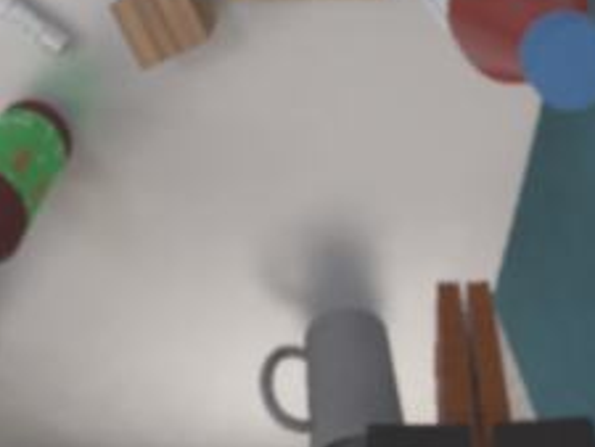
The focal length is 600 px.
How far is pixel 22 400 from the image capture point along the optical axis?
20.50 inches

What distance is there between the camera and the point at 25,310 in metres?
0.451

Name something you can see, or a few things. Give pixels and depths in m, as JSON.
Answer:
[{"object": "cube", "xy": [165, 14], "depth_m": 0.281}, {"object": "mug", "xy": [339, 390], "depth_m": 0.389}, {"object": "bottle", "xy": [514, 9], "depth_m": 0.181}, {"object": "battery", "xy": [30, 25], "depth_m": 0.306}]

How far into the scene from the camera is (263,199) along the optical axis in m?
0.392

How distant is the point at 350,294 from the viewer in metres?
0.441

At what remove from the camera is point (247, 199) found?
0.392 meters

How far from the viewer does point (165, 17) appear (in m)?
0.282
